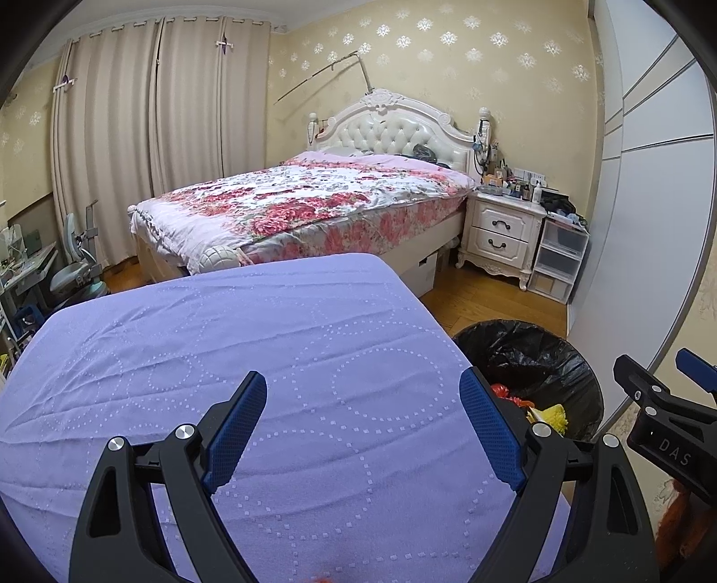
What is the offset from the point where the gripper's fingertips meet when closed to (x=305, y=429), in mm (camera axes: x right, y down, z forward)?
(-46, 69, 72)

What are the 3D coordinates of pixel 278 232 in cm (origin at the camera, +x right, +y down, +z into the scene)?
(-21.4, -17.3, 66.2)

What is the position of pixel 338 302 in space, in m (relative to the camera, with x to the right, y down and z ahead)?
(-0.032, 0.002, 0.357)

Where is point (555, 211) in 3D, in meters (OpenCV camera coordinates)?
(1.229, -0.568, 1.365)

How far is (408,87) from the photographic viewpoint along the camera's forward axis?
5.996 feet

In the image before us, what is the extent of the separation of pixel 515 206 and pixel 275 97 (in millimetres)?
2943

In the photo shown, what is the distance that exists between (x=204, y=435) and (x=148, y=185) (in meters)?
2.89

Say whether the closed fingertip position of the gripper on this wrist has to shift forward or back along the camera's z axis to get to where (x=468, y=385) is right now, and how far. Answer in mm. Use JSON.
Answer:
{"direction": "back", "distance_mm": 25}

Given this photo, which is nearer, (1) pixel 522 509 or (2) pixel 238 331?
(1) pixel 522 509

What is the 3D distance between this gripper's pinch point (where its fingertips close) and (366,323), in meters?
0.19

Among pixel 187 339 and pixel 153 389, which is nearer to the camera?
pixel 153 389

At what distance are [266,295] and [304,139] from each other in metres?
3.07

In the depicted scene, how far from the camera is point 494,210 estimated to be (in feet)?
5.10

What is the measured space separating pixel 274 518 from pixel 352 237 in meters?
0.82

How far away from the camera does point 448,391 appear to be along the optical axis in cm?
23.3

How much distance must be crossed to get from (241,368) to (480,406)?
235 mm

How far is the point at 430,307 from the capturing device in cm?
147.4

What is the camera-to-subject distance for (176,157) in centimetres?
196.7

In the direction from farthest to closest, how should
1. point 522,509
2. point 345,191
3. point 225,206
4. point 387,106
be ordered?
point 387,106 > point 345,191 > point 225,206 > point 522,509

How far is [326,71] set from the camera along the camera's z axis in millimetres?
2151

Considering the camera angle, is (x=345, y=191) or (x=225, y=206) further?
(x=345, y=191)

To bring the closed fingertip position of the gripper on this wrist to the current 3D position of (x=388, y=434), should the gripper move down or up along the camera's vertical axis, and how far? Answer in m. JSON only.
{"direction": "down", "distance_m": 0.071}

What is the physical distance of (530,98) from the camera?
4.346 ft

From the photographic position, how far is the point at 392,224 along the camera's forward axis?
3.432 feet

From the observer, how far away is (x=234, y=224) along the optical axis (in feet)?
2.05

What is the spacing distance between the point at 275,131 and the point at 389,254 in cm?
277.7

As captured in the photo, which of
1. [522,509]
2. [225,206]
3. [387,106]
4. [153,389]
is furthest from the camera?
[387,106]
